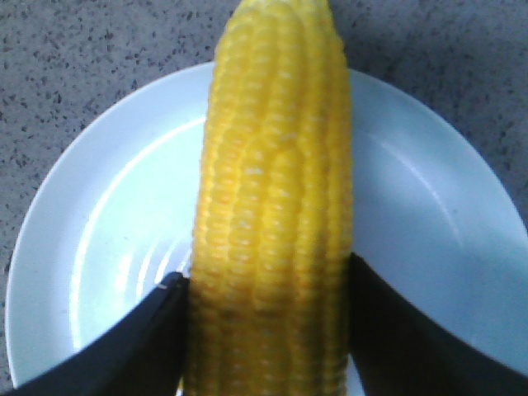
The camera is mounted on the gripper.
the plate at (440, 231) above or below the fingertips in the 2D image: above
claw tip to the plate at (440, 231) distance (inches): 3
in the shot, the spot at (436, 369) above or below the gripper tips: below
